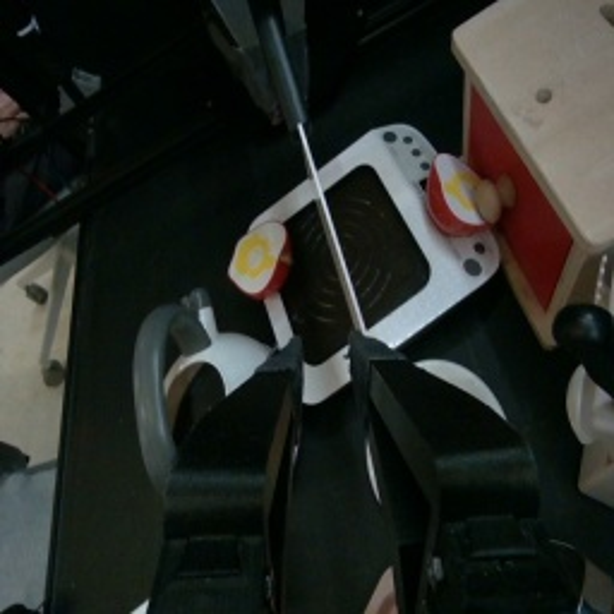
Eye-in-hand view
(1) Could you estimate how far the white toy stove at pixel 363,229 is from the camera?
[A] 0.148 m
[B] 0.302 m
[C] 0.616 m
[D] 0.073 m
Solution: [B] 0.302 m
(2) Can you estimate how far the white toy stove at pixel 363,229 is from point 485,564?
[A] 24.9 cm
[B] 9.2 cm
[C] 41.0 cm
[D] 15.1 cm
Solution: [A] 24.9 cm
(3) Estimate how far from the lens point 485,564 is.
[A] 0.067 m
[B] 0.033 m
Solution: [A] 0.067 m
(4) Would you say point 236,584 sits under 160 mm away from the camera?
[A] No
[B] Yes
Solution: [B] Yes
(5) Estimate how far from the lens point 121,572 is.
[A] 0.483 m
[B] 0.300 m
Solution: [B] 0.300 m
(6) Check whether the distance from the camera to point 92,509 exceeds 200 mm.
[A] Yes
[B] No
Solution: [A] Yes
